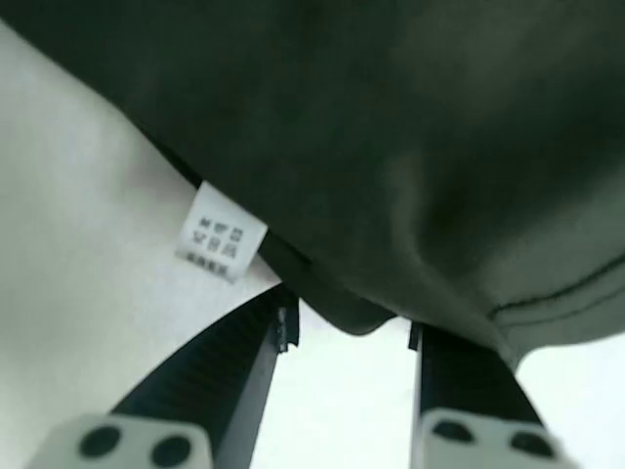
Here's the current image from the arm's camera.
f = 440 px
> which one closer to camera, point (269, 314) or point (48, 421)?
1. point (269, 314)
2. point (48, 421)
1
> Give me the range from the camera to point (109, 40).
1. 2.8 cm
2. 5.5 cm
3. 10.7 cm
3
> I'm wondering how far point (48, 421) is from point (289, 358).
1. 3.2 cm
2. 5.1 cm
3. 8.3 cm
3
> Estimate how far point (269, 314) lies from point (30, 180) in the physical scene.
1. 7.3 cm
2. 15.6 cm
1
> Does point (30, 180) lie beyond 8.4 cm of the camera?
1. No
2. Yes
2
